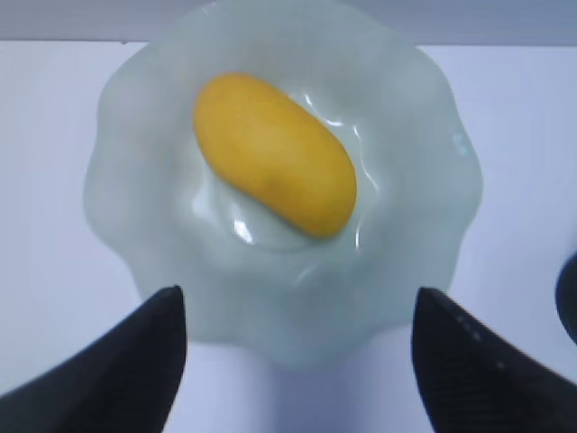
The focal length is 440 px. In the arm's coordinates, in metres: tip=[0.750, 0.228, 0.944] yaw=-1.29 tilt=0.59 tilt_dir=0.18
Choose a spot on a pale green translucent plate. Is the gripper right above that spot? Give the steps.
Pale green translucent plate: pixel (283, 293)
Going straight down, the gripper lands at: (275, 306)
Gap right in the image ≈ 0.005 m
Gap up in the image ≈ 0.008 m
Image right, in the arm's axes = (cos(yaw), sin(yaw)) = (cos(-1.29), sin(-1.29)) = (0.277, -0.961)
Image up, in the arm's axes = (-sin(yaw), cos(yaw)) = (0.961, 0.277)
Move = gap right · image right + gap up · image up = 0.005 · (0.277, -0.961) + 0.008 · (0.961, 0.277) = (0.009, -0.003) m
Target = tip + move = (0.750, 0.228) + (0.009, -0.003) = (0.759, 0.225) m
Length of the move = √(0.009² + (-0.003)²) = 0.009 m
Lined up (within 0.02 m)? 0.009 < 0.02, so yes
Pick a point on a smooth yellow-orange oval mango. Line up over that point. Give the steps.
Smooth yellow-orange oval mango: pixel (261, 142)
Going straight down, the gripper lands at: (275, 306)
Gap right in the image ≈ -0.010 m
Gap up in the image ≈ 0.087 m
Image right, in the arm's axes = (cos(yaw), sin(yaw)) = (cos(-1.29), sin(-1.29)) = (0.277, -0.961)
Image up, in the arm's axes = (-sin(yaw), cos(yaw)) = (0.961, 0.277)
Move = gap right · image right + gap up · image up = -0.010 · (0.277, -0.961) + 0.087 · (0.961, 0.277) = (0.081, 0.034) m
Target = tip + move = (0.750, 0.228) + (0.081, 0.034) = (0.831, 0.262) m
Length of the move = √(0.081² + 0.034²) = 0.088 m
Lined up to begin with (within 0.02 m)? 0.088 ≥ 0.02, so no
